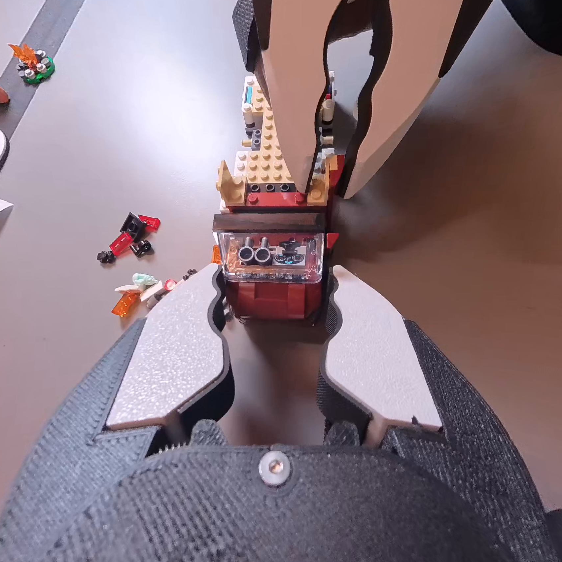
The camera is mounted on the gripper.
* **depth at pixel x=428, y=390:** 3 inches.
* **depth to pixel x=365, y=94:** 4 inches.
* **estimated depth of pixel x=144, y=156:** 8 inches.
